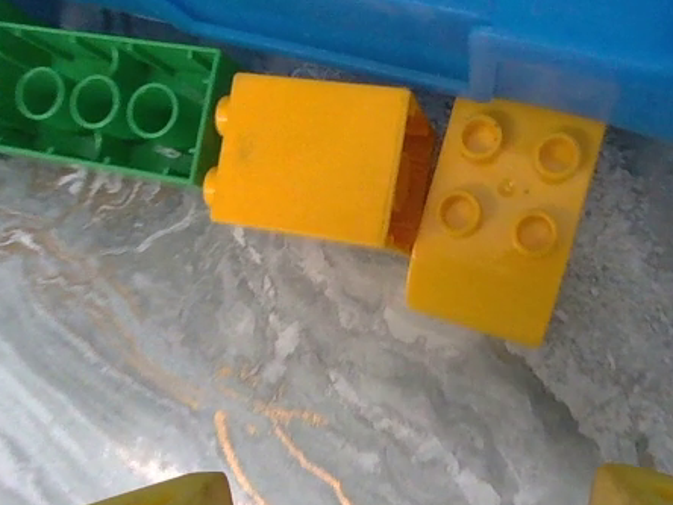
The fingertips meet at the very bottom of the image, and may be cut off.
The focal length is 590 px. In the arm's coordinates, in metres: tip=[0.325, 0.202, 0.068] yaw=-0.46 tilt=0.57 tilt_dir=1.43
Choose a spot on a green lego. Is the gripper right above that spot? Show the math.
Green lego: pixel (93, 99)
Where the gripper would land: (453, 439)
Error right in the picture ≈ -0.085 m
Error up in the picture ≈ 0.085 m
Picture right, in the arm's axes = (cos(yaw), sin(yaw)) = (cos(-0.46), sin(-0.46)) = (0.896, -0.444)
Picture up, in the arm's axes = (-sin(yaw), cos(yaw)) = (0.444, 0.896)
Move = error right * picture right + error up * picture up = -0.085 * (0.896, -0.444) + 0.085 * (0.444, 0.896) = (-0.038, 0.114) m
New position = tip + move = (0.325, 0.202) + (-0.038, 0.114) = (0.287, 0.316) m
Distance to move = sqrt((-0.038)^2 + 0.114^2) = 0.120 m
Lined up (within 0.02 m)? 0.120 >= 0.02, so no
